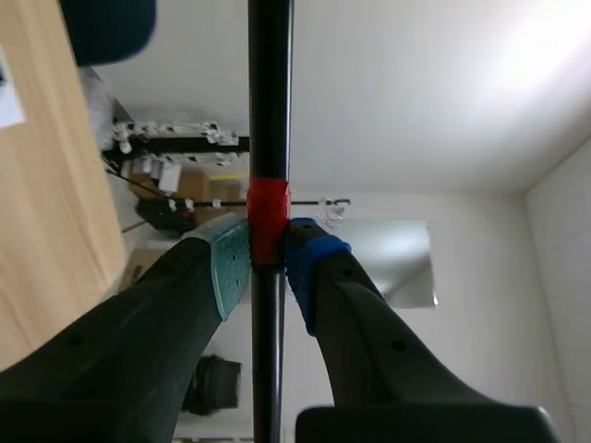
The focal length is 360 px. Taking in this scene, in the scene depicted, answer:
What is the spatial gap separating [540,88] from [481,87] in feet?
0.958

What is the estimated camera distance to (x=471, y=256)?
2721 millimetres

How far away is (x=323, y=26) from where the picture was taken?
1.445 meters

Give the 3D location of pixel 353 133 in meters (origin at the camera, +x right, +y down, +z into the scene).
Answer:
(0.303, -0.503, 2.112)

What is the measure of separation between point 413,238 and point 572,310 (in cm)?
111.4

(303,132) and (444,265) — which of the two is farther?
(444,265)

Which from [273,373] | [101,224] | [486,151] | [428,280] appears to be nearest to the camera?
[273,373]

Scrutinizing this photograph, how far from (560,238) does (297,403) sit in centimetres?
210.7

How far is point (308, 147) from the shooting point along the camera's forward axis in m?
2.235

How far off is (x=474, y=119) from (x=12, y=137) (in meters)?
2.092

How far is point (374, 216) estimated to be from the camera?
2803 millimetres

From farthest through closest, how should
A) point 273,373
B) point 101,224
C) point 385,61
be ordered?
point 385,61, point 101,224, point 273,373

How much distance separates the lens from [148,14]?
56.5 centimetres

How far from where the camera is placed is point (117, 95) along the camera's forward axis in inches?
71.89

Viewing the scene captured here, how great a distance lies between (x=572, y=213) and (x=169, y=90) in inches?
99.77

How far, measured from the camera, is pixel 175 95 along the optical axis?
1.801 metres

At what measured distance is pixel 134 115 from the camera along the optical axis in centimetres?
197.5

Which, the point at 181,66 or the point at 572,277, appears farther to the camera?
the point at 572,277

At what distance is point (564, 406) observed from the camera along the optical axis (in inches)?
95.74

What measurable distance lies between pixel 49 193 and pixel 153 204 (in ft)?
5.894

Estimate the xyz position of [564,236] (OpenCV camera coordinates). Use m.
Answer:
(1.764, 0.116, 2.388)

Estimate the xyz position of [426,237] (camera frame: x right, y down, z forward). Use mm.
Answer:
(955, 139, 2760)

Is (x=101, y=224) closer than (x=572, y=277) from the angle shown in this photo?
Yes
